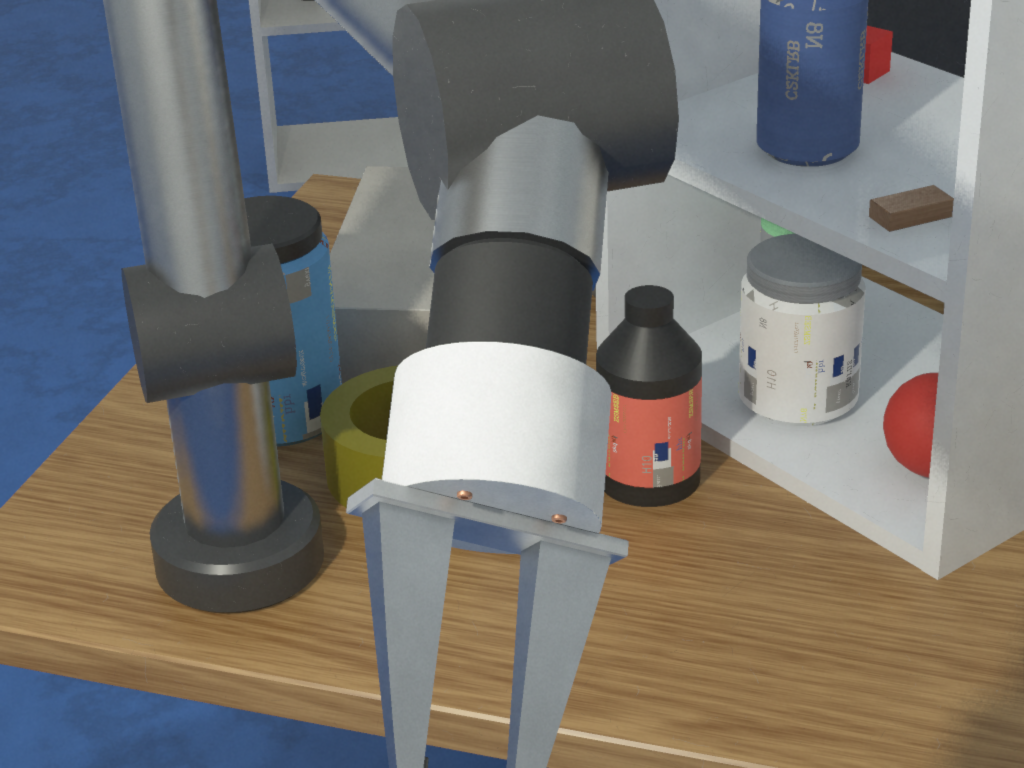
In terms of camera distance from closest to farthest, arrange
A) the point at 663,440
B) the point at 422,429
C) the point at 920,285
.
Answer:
the point at 422,429 < the point at 920,285 < the point at 663,440

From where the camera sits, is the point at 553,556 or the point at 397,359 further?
the point at 397,359

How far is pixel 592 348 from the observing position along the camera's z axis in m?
1.403

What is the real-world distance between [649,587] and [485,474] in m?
0.560

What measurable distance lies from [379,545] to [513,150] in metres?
0.145

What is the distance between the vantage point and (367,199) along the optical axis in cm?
148.3

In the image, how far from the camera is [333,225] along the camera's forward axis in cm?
158.9

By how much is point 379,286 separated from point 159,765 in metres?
0.931

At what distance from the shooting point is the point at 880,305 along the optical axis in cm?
141.6

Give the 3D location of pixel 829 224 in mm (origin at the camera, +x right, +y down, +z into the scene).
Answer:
(182, -92, 1130)

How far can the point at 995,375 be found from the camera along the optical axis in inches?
43.62

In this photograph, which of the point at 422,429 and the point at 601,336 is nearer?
the point at 422,429

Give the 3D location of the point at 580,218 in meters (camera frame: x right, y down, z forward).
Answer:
(0.023, -0.056, 0.668)

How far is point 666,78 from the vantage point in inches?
26.83

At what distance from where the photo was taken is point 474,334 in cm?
64.5

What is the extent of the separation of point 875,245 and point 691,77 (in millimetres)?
239

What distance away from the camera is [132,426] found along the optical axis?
52.55 inches
